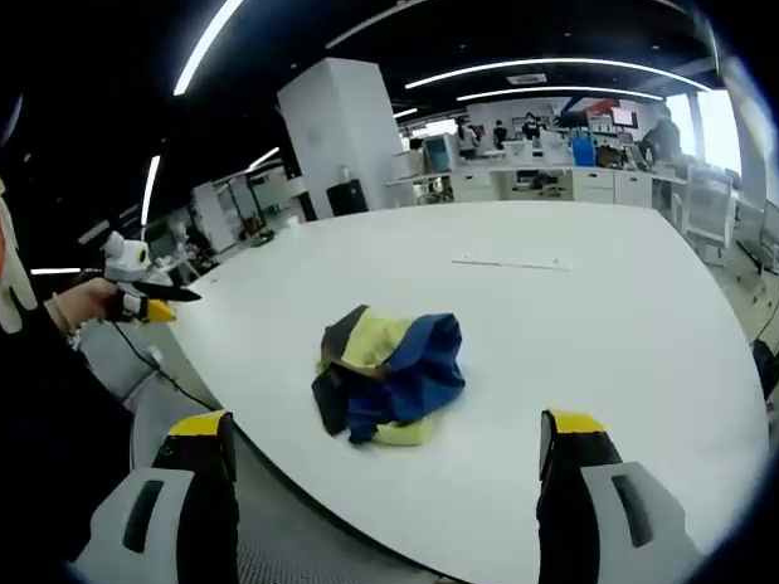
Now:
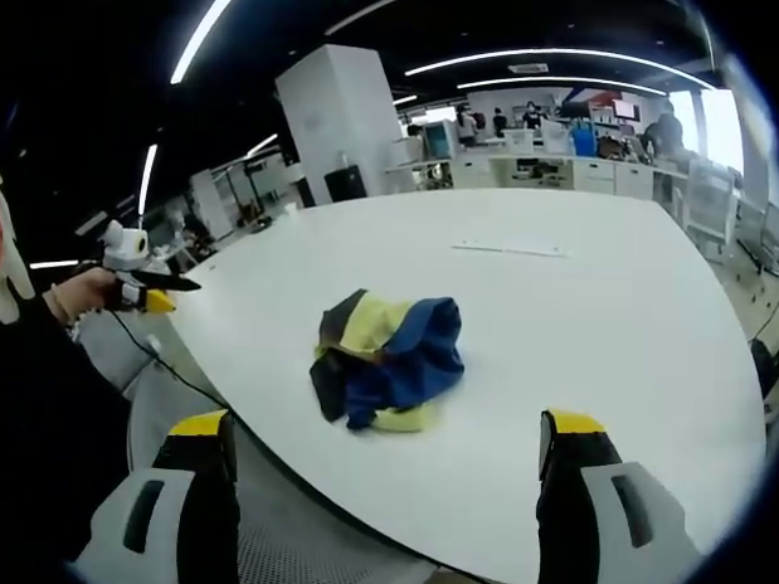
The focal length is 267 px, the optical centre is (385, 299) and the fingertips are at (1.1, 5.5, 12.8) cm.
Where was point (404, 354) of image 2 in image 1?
[404, 369]
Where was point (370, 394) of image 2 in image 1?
[371, 409]
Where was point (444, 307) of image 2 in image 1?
[445, 323]
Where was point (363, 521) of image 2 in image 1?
[363, 532]
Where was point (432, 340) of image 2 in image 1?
[432, 356]
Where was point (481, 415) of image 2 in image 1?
[481, 429]
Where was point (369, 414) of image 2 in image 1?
[370, 429]
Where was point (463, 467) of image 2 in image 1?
[463, 480]
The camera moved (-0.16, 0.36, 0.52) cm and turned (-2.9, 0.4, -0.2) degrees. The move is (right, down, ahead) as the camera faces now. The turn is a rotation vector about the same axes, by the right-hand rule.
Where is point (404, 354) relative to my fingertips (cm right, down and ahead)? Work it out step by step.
Match in image 1: (404, 369)
Lens distortion: small
Without the rotation = (404, 369) rotated by (2.9, -0.4, 0.2) degrees = (402, 355)
Disparity in x = 402 - 404 = -2 px, too small to triangulate
Estimated depth ~ 29.3 cm
Right of the camera = (x - centre x) * depth / focal length = (404 - 385) * 29.3 / 267 = 2.1 cm
Down from the camera = (y - centre y) * depth / focal length = (354 - 299) * 29.3 / 267 = 6.0 cm
Offset = (right, down, depth) - fingertips = (2.1, 6.0, 29.3) - (1.1, 5.5, 12.8) = (1.0, 0.5, 16.5) cm
Would closing now pinch that exact spot? no
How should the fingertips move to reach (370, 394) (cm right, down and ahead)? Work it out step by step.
Match in image 1: (371, 409)
Lens distortion: small
Without the rotation = (371, 409) rotated by (2.9, -0.4, 0.2) degrees = (369, 393)
Disparity in x = 369 - 370 = -1 px, too small to triangulate
Estimated depth ~ 30.0 cm
Right of the camera ~ -1.8 cm
Down from the camera ~ 11.2 cm
Offset = (right, down, depth) - fingertips = (-1.8, 11.2, 30.0) - (1.1, 5.5, 12.8) = (-2.9, 5.7, 17.2) cm
Would closing now pinch that exact spot? no
